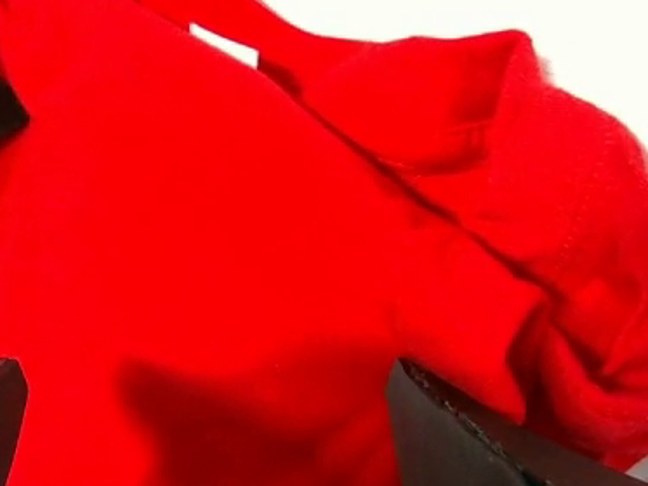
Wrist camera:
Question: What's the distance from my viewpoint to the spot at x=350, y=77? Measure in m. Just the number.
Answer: 0.151

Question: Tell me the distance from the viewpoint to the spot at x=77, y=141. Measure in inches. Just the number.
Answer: 7.1

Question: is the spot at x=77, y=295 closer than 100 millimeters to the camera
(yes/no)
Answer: No

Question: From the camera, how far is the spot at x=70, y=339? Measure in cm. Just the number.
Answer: 17.4

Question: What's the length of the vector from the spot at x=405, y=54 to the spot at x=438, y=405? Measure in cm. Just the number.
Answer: 7.1

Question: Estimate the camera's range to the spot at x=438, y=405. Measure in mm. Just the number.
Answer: 117

